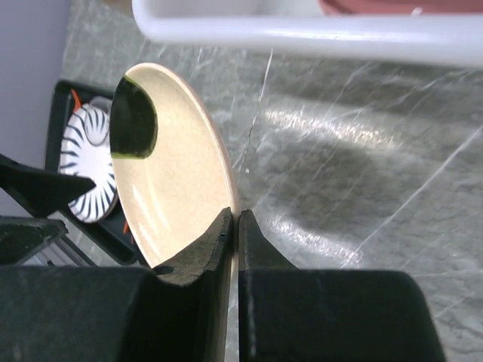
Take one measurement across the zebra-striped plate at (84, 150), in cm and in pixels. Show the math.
Actual size ≈ 20.0 cm
Edges: (79, 107), (92, 221)
Apparent size = sqrt((92 - 79)^2 + (221 - 107)^2) = 115 px
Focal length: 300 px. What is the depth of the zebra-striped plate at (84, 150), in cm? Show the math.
Distance from the camera = focal length * actual size / apparent size = 300 * 20.0 / 115 = 52.2 cm
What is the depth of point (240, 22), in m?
0.19
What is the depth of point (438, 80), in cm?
22.9
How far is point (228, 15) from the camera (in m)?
0.30
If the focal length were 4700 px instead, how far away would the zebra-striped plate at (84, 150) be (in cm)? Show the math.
Distance from the camera = focal length * actual size / apparent size = 4700 * 20.0 / 115 = 817.4 cm
